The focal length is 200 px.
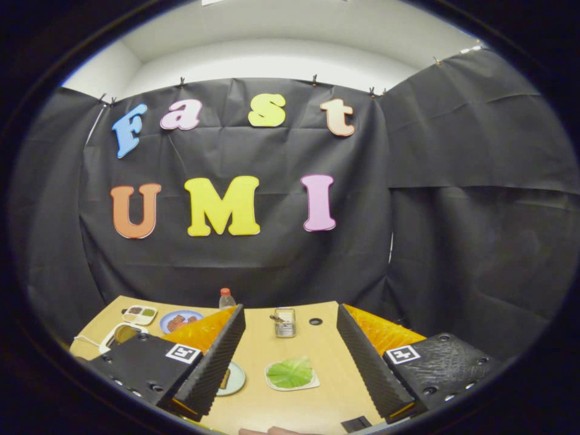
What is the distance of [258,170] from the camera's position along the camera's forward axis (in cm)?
88.7

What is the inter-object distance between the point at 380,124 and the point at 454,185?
600 mm

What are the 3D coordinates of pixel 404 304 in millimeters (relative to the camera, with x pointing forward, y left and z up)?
(771, -584, -513)

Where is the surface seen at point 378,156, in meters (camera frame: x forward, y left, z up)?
(0.906, -0.465, 0.375)

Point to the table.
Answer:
[321, 399]

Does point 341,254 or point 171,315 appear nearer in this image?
point 171,315

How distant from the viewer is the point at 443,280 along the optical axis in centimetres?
57.3

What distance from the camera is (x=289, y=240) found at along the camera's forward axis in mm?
922

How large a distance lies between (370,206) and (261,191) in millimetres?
541

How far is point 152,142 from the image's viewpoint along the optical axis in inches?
30.20

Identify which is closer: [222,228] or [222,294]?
[222,294]

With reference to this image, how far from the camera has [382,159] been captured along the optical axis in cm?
90.7

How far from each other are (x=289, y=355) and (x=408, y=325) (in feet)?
2.184

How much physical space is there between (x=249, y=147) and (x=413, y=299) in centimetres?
116.8

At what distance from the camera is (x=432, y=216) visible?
0.670 metres

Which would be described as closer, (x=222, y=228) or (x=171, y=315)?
(x=171, y=315)

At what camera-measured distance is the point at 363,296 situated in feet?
3.204

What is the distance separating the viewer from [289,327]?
58.8 centimetres
